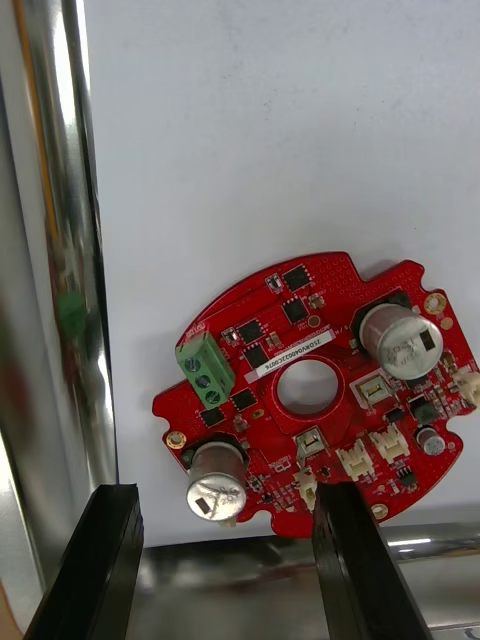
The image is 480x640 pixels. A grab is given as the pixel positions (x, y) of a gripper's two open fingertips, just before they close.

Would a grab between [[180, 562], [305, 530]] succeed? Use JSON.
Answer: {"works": false, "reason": "misses"}

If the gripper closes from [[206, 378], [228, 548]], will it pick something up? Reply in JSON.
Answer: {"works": false, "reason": "blocked"}

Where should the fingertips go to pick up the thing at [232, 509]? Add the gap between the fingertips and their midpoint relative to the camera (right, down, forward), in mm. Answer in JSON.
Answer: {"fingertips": [[154, 465], [282, 470]], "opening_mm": 38, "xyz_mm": [-3, 46, 115]}

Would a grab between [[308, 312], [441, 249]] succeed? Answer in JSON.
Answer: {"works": false, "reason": "slips"}

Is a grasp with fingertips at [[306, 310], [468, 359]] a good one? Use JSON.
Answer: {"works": true}

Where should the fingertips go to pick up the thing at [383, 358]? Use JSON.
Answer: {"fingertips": [[344, 388], [439, 276]]}

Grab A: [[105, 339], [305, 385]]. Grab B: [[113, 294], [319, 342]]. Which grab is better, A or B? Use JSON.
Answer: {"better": "A", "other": "slips"}

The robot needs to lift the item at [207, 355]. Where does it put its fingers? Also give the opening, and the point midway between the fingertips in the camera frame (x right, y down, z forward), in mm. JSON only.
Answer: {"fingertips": [[160, 393], [258, 332]], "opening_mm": 32, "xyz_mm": [-6, 15, 108]}

